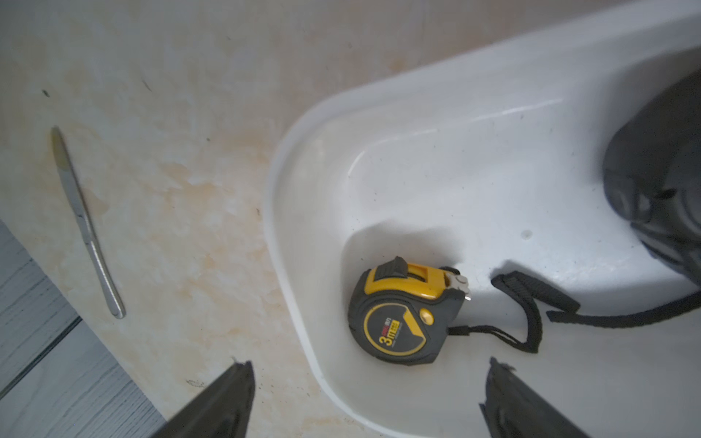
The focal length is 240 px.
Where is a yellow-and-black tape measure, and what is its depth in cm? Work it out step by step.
Position in the image: (407, 298)
Edge pixels: (377, 357), (425, 266)
Apparent size = √((425 − 377)² + (357 − 266)²) = 103 px
Actual size ≈ 6.1 cm
Depth = focal length × actual size / apparent size = 240 × 6.1 / 103 = 14.2 cm
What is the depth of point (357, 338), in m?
0.153
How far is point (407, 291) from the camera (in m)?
0.135
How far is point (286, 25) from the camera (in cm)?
12.9
